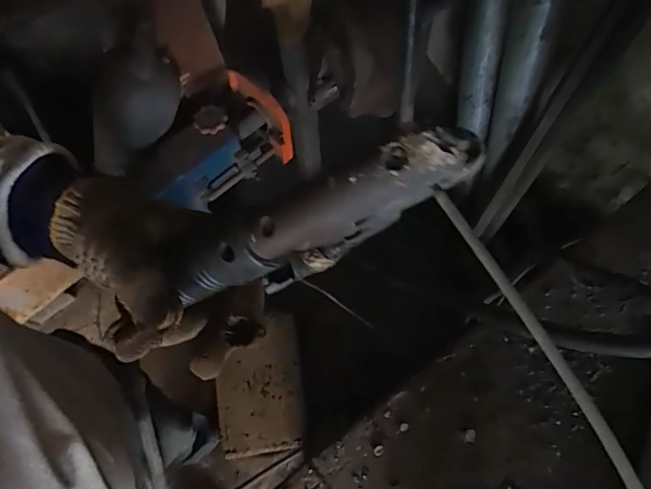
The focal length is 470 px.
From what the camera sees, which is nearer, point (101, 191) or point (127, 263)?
point (127, 263)

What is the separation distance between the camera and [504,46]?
2.926 ft

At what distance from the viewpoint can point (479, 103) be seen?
1010 mm

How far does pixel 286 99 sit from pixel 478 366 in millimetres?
898

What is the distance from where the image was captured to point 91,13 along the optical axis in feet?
2.904

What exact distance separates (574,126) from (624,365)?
2.340 feet

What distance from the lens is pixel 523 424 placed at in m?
0.323

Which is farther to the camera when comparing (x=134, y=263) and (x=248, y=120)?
(x=248, y=120)

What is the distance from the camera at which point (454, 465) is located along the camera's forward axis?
1.025 feet

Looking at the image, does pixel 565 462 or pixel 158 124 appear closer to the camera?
pixel 565 462

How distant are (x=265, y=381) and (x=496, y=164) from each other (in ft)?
2.330

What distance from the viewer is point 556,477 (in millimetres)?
313

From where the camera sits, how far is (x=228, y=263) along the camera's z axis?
0.230m

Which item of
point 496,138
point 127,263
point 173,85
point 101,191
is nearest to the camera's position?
point 127,263

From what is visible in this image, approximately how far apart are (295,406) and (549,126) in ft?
2.609

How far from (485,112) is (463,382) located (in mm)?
820

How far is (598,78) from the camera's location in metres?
0.806

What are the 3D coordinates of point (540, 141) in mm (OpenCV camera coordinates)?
(434, -208, 943)

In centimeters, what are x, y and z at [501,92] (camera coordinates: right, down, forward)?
(36.2, -31.2, 96.0)

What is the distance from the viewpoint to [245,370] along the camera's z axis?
3.521 ft

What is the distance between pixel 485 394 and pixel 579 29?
726 millimetres

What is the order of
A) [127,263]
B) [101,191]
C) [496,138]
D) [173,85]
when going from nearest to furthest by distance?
[127,263] → [101,191] → [173,85] → [496,138]

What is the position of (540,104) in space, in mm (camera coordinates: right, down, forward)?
(420, -274, 910)
